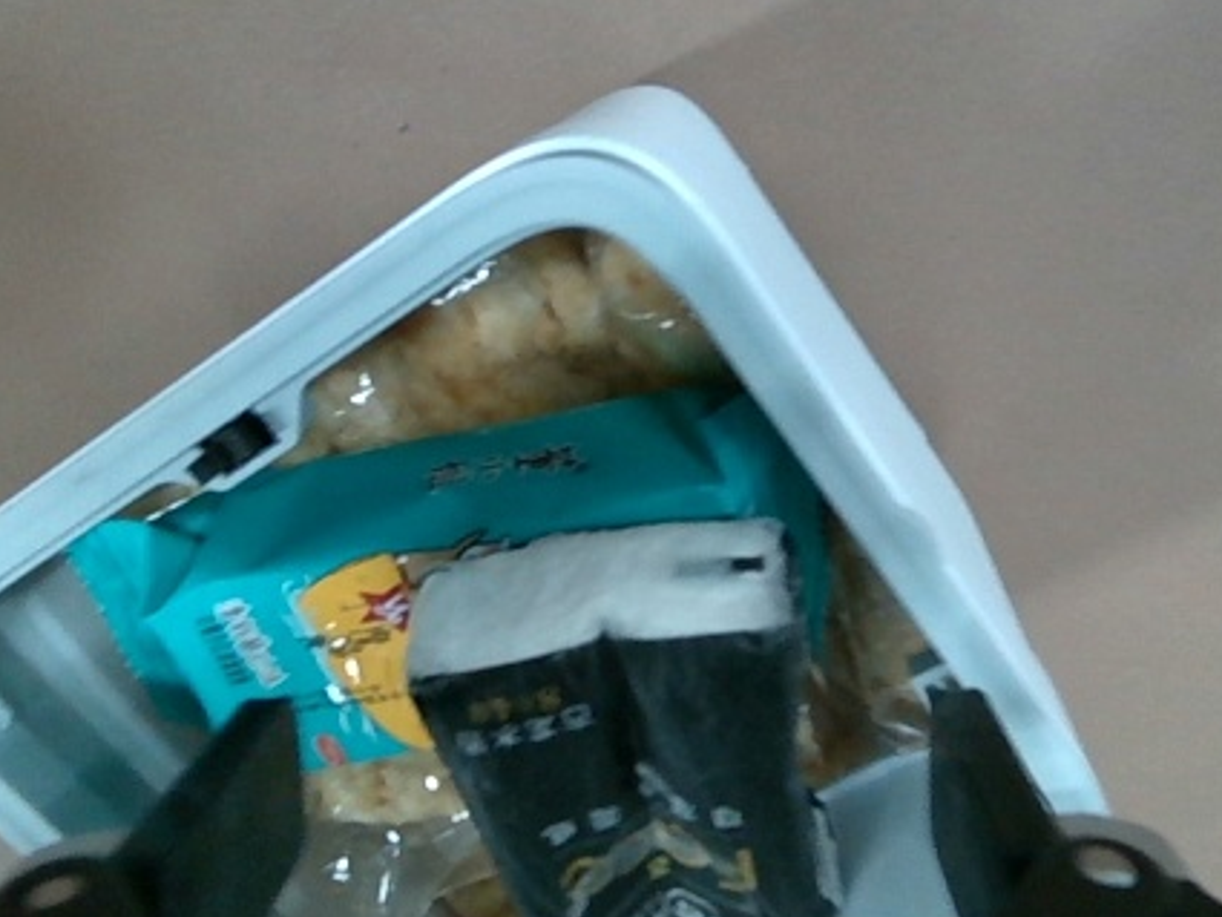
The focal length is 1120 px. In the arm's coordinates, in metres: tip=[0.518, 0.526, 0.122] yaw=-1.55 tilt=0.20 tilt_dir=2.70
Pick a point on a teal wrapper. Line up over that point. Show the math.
Teal wrapper: pixel (196, 587)
Going straight down, the gripper lands at: (617, 717)
Error right in the picture ≈ -0.065 m
Error up in the picture ≈ 0.016 m
Picture right, in the arm's axes = (cos(yaw), sin(yaw)) = (cos(-1.55), sin(-1.55)) = (0.021, -1.000)
Picture up, in the arm's axes = (-sin(yaw), cos(yaw)) = (1.000, 0.021)
Move = error right × picture right + error up × picture up = -0.065 × (0.021, -1.000) + 0.016 × (1.000, 0.021) = (0.015, 0.065) m
New position = tip + move = (0.518, 0.526) + (0.015, 0.065) = (0.533, 0.591) m
Length of the move = √(0.015² + 0.065²) = 0.067 m
Lined up before the move (within 0.02 m)? 0.067 ≥ 0.02, so no
